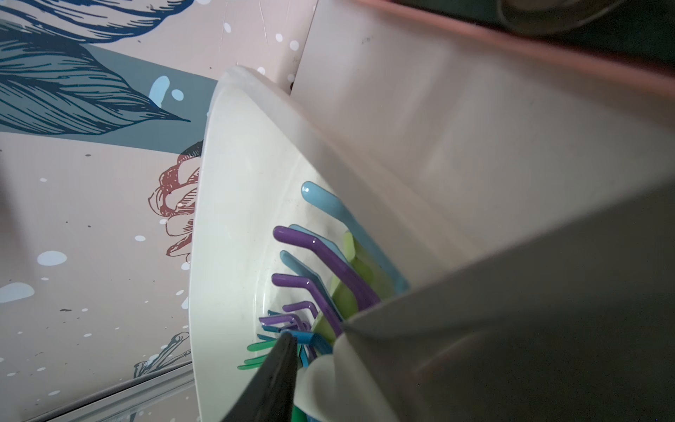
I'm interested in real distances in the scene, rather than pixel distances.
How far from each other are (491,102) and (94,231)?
0.397 meters

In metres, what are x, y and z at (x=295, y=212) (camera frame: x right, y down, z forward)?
(-0.041, 0.004, 0.228)

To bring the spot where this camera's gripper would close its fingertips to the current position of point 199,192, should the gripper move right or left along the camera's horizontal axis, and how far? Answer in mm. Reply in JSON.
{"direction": "left", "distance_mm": 116}

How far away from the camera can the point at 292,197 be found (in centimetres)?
22.7

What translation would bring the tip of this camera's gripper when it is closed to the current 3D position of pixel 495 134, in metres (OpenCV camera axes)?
(0.067, -0.081, 0.007)

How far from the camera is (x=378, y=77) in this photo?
0.150 meters

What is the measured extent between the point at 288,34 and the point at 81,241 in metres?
0.321

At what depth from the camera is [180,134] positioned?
0.257 m

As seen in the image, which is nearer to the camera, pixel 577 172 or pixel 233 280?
pixel 577 172

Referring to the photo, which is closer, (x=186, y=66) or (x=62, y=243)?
(x=186, y=66)

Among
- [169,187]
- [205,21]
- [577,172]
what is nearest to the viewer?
[577,172]

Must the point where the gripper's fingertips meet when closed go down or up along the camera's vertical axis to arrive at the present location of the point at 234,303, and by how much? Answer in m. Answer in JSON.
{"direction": "down", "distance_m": 0.048}

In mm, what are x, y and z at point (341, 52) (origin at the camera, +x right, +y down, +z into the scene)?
(3, -108, 175)

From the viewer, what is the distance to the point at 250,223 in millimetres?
241

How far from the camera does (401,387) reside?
64 millimetres

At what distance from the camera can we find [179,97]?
0.776 ft

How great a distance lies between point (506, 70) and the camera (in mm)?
98

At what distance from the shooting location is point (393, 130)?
14.2 cm

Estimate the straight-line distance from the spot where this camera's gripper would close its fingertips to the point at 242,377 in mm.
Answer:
197

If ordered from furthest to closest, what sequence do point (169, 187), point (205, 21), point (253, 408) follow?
point (169, 187) > point (205, 21) > point (253, 408)

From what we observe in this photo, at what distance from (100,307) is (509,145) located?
0.509 metres

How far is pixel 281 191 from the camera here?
22.9cm

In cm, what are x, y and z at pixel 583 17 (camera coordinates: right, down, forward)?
(7.1, -5.2, 6.8)

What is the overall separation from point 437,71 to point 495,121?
3.9cm

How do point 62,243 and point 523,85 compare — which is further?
point 62,243

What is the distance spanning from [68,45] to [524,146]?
31.2 centimetres

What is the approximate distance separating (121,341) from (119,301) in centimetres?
10.8
